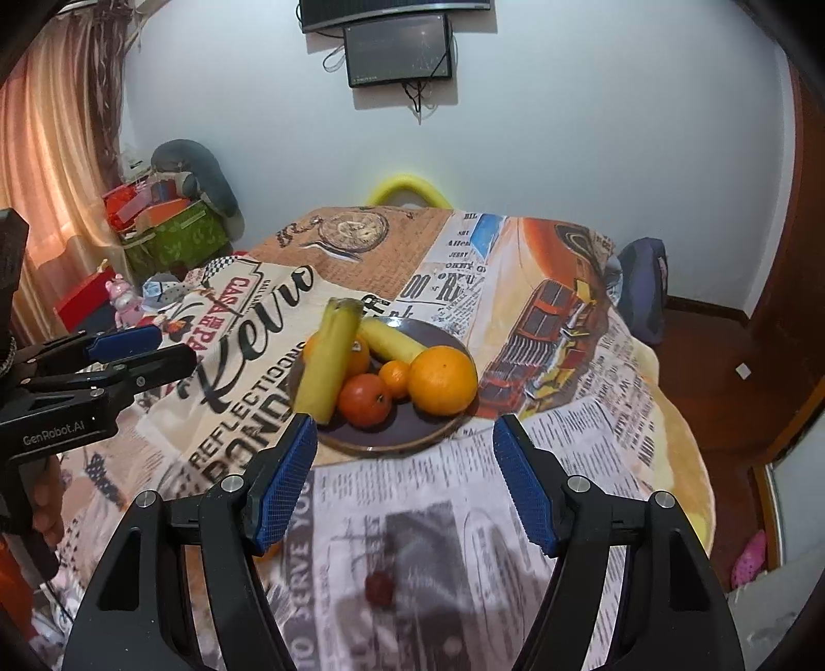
Input: Is the width of the large orange near (442, 387) above 30 mm? Yes or no?
Output: Yes.
Input: Give the 3D distance separating the large orange near (442, 387) and the dark purple plate near (408, 429). (in millimetres)
Output: I'd say 52 mm.
Input: For this image, determine the depth of the large orange near (442, 387). (in millimetres)
Output: 265 mm or so.
